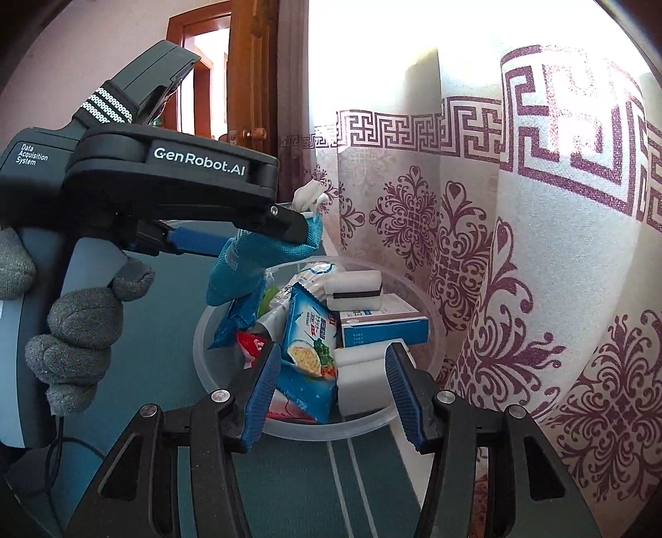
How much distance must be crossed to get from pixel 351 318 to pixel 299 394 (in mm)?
69

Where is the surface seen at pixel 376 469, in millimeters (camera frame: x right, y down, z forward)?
(31, 128, 138)

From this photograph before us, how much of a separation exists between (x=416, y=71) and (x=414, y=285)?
264 mm

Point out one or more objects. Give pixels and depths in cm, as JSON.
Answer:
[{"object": "white sponge", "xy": [354, 285], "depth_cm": 20.8}, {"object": "blue cracker pack", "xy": [310, 343], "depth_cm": 18.2}, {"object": "patterned curtain", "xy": [475, 248], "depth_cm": 18.2}, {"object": "bowl", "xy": [198, 343], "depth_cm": 19.4}, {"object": "blue-and-white box", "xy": [384, 326], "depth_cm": 17.4}, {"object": "pouch", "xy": [248, 265], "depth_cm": 16.3}]

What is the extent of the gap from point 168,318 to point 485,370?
326 millimetres

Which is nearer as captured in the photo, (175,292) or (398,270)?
(175,292)

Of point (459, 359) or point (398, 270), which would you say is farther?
point (398, 270)

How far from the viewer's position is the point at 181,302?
30.0 centimetres

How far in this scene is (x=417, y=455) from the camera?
14.3 centimetres

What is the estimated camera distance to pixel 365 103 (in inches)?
10.27

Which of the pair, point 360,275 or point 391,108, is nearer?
point 360,275

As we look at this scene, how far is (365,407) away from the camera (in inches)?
6.27

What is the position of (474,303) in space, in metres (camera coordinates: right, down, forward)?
(0.127, 0.020, 0.200)

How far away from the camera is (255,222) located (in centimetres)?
12.1

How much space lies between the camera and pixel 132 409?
0.159 metres

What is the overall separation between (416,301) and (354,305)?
8.3 cm

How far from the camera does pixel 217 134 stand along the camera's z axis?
236.3 cm

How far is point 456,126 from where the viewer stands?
0.485ft
